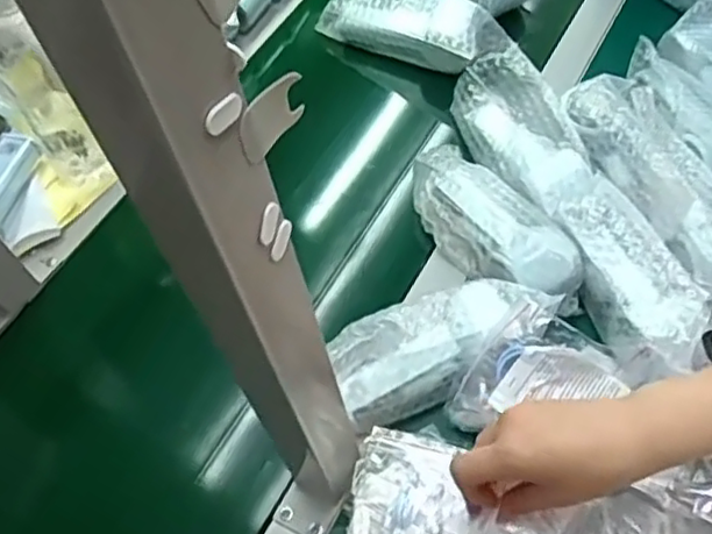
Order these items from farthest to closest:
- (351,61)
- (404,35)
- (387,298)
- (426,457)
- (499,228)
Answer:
(351,61) > (404,35) > (387,298) > (499,228) > (426,457)

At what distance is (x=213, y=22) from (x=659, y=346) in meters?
0.410

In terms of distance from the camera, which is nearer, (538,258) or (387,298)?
(538,258)

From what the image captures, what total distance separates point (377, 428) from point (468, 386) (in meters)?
0.074

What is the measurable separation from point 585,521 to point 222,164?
35.9cm

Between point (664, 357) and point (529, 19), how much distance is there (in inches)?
19.32

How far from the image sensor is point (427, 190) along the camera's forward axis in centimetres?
65.8

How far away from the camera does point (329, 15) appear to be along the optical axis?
813mm

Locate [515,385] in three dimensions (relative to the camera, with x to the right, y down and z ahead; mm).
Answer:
(114, 85, 529)

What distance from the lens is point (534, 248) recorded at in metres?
0.566

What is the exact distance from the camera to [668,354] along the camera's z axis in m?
0.515

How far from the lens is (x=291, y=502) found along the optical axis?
0.557 meters

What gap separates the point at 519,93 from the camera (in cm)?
67.8

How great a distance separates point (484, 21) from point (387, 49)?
108mm

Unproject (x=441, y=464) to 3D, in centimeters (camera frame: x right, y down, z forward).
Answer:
(6.1, 14.0, 53.0)

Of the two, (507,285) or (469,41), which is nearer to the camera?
(507,285)

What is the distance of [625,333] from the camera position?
0.545m

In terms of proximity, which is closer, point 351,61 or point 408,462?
point 408,462

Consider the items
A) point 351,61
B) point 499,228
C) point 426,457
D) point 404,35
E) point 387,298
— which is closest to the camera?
point 426,457

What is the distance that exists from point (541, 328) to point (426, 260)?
0.597 ft

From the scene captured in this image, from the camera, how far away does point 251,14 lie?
2.745ft

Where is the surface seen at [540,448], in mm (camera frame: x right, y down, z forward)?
(103, 101, 415)

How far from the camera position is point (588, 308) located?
600mm
